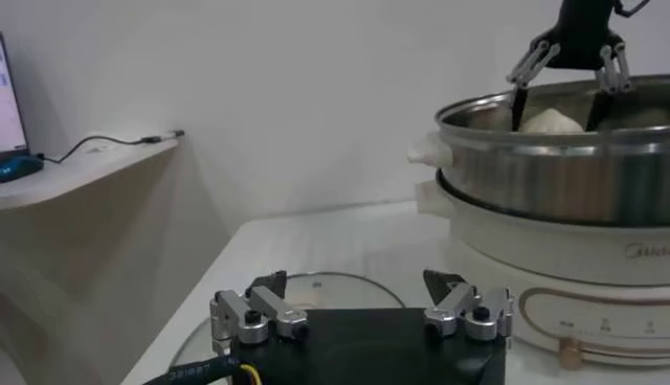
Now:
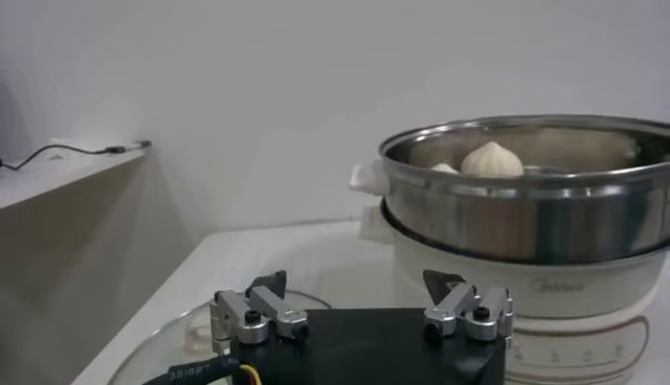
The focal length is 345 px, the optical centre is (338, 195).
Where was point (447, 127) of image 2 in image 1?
[503, 96]
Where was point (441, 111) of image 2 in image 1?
[480, 84]
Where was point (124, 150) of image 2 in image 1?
[159, 139]
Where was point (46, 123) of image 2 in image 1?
[81, 117]
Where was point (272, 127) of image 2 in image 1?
[305, 109]
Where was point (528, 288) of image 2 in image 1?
[619, 253]
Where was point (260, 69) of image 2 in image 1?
[291, 50]
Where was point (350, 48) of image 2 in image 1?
[384, 23]
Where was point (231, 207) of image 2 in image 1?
[266, 194]
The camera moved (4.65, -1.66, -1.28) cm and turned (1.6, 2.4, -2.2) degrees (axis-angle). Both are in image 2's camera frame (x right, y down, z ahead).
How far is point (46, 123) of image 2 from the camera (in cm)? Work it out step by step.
Match in image 1: (81, 117)
Lens distortion: small
With the camera's turn undone = (81, 117) rotated by (-1.6, -2.4, 2.2) degrees = (63, 114)
Parallax in x = 63 - 46 = 17 px
Pixels from centre = 63 - 338 = -275 px
Depth = (focal length * move right - pixels from centre * move ahead) / parallax = (345 * 4.65 - (-275) * (-1.28)) / 17 = (1604.25 - 352) / 17 = 1252.25 / 17 = 73.7 cm
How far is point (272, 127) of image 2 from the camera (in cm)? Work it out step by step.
Match in image 1: (305, 109)
Lens distortion: small
With the camera's turn undone = (305, 109) rotated by (-1.6, -2.4, 2.2) degrees = (294, 117)
Parallax in x = 294 - 272 = 22 px
Pixels from centre = 294 - 338 = -44 px
Depth = (focal length * move right - pixels from centre * move ahead) / parallax = (345 * 4.65 - (-44) * (-1.28)) / 22 = (1604.25 - 56.32) / 22 = 1547.93 / 22 = 70.4 cm
